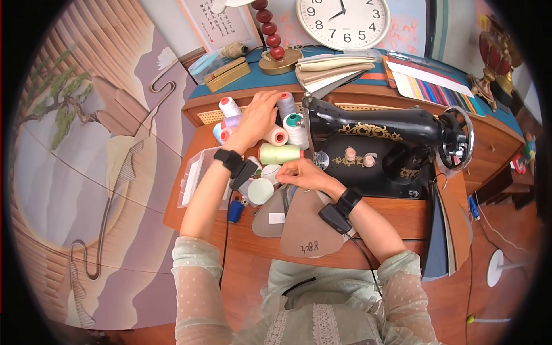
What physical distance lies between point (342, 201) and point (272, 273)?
41.6 centimetres

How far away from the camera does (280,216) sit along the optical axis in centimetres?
40.6

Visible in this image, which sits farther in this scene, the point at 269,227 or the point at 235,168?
the point at 269,227

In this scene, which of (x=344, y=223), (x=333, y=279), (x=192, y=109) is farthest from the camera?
(x=192, y=109)

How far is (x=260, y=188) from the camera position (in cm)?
41.6

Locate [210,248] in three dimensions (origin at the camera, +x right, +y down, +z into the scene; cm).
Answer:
(-11.3, 11.7, 25.9)

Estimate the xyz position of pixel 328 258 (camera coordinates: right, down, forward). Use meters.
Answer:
(0.103, 0.168, 0.330)

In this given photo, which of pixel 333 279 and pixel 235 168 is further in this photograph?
pixel 333 279

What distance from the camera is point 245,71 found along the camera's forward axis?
0.522 meters

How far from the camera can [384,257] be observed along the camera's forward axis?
26.3cm

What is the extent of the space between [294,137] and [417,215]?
1.177ft

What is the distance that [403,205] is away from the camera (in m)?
0.336

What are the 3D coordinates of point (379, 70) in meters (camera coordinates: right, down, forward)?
(0.304, -0.327, 0.398)

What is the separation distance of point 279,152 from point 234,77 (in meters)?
0.343

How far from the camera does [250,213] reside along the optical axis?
1.388ft

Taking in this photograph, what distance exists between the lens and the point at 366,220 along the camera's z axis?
0.965 feet

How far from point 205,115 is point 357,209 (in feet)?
2.044

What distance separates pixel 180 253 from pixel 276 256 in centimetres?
21.6

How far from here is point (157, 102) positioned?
76.6 centimetres

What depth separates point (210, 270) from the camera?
0.743 ft

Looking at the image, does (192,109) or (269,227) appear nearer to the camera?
(269,227)

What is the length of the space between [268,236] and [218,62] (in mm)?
713

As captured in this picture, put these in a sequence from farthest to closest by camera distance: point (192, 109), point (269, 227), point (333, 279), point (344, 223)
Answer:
point (192, 109) > point (333, 279) > point (269, 227) > point (344, 223)
